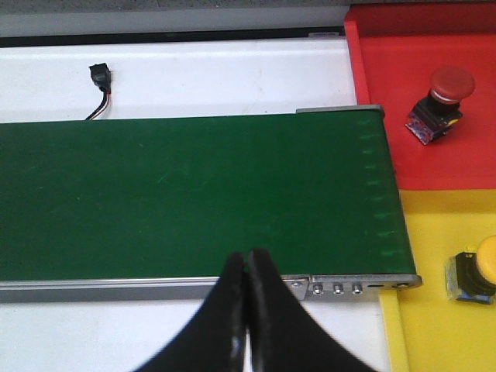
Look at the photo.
Please state the horizontal and vertical adjustment that aligns the gripper's axis with the red-capped button seen at (452, 83). -> Right by 18.1 cm, up by 2.8 cm.
Quick one: in the hand's frame, is the yellow tray seen at (435, 332) up or down from the tool line, and how far? -> Down by 15.9 cm.
Tell me the sideways offset of the yellow button seen at (486, 252) relative to the end effector. -> Right by 16.6 cm.
How far forward until the jaws are level with the red-capped button seen at (452, 83)? -> 25.7 cm.
how much to nudge the hand left or right for the yellow tray seen at (435, 332) -> Right by 15.1 cm.
how much further forward from the gripper tips to the yellow tray seen at (435, 332) -> 15.4 cm.
